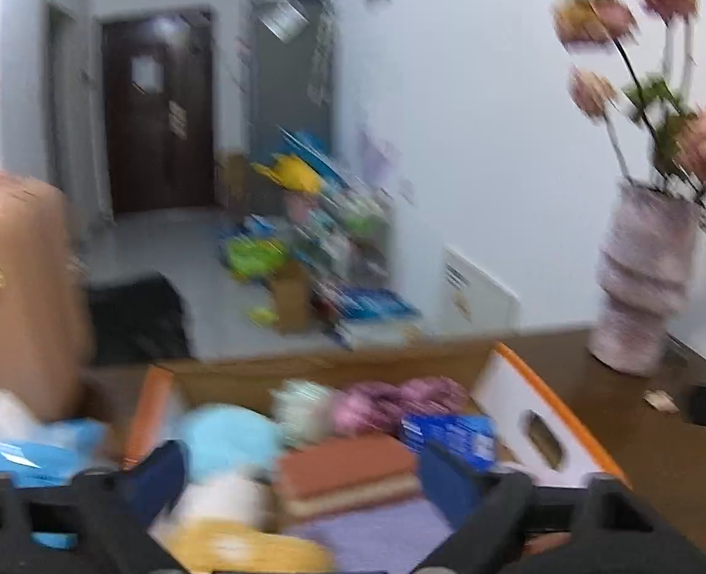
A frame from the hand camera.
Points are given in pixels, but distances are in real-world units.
**Between point (260, 118) and point (40, 156), what's the distance?**
About 1.55 m.

**Estimate how far from the lens point (528, 165) is.**
It's about 1.10 m away.

**What is the distance between the camera and point (200, 61)?**
Approximately 3.93 m.

**what is distance between point (256, 84) and point (200, 61)**
Roughly 1.83 m in a straight line.

**What's the camera's distance to point (180, 220)?**
It's roughly 4.18 m from the lens.

**Find the real distance, not the image one, between point (528, 165) and point (180, 220).**
Around 3.74 m, point to point.

**What depth would a depth sensor at the camera report for point (260, 118)?**
Point (260, 118) sits about 2.71 m away.

